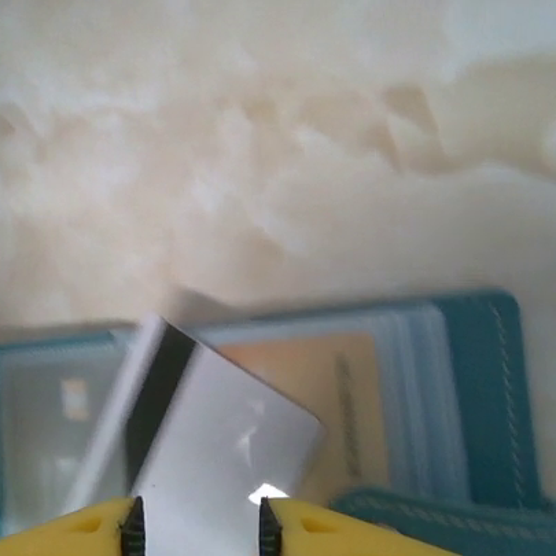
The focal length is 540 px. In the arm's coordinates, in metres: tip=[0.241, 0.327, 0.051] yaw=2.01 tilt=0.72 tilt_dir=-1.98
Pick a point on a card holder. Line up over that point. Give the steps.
Card holder: at (515, 530)
Going straight down, the gripper lands at: (294, 474)
Offset right in the image ≈ 0.048 m
Offset up in the image ≈ -0.006 m
Image right, in the arm's axes = (cos(yaw), sin(yaw)) = (cos(2.01), sin(2.01)) = (-0.425, 0.905)
Image up, in the arm's axes = (-sin(yaw), cos(yaw)) = (-0.905, -0.425)
Move = offset right × image right + offset up × image up = 0.048 × (-0.425, 0.905) + (-0.006) × (-0.905, -0.425) = (-0.015, 0.046) m
Target = tip + move = (0.241, 0.327) + (-0.015, 0.046) = (0.226, 0.373) m
Length of the move = √((-0.015)² + 0.046²) = 0.048 m
Already lined up (within 0.02 m)? 0.048 ≥ 0.02, so no
